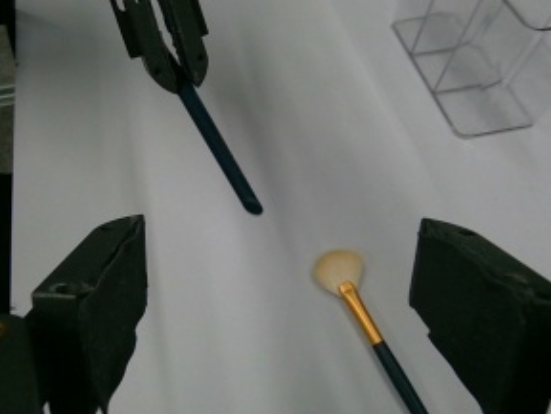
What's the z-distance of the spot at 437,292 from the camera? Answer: approximately 9.7 cm
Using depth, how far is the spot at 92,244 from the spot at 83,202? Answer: approximately 19.5 cm
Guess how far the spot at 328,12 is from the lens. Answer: approximately 35.9 cm
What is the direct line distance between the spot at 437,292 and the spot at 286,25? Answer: approximately 30.5 cm
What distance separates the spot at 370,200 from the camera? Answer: approximately 26.7 cm
